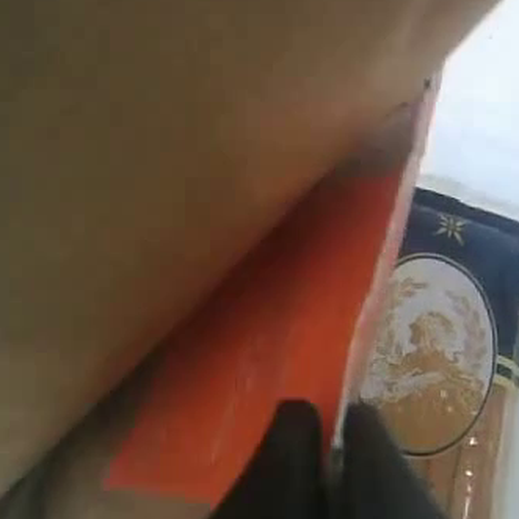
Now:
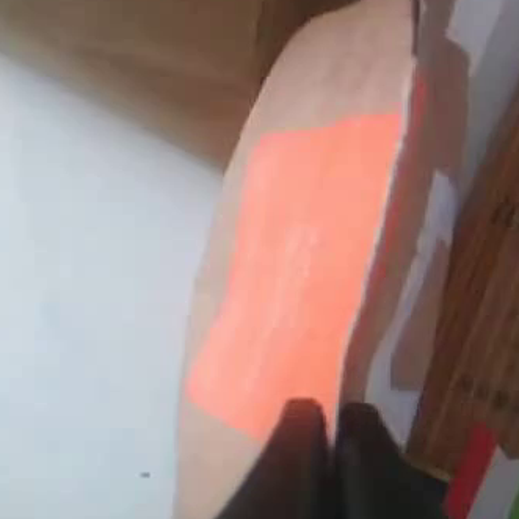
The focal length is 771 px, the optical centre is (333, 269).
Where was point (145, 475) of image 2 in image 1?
out of view
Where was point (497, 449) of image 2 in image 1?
out of view
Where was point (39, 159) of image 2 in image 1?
out of view
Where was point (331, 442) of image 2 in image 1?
on the gripper
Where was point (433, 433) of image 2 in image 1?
out of view
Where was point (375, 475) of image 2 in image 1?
on the gripper
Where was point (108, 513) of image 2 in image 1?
out of view
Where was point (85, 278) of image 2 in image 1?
out of view
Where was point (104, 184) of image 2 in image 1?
out of view
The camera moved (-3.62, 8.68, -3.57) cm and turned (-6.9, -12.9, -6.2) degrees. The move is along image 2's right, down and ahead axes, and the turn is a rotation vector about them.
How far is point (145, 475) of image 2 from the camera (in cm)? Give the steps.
Match in image 1: out of view, so can't triangulate
Depth by eye ≈ 26.6 cm
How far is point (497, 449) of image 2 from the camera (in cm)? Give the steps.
Match in image 1: out of view, so can't triangulate
Depth by eye ≈ 25.0 cm
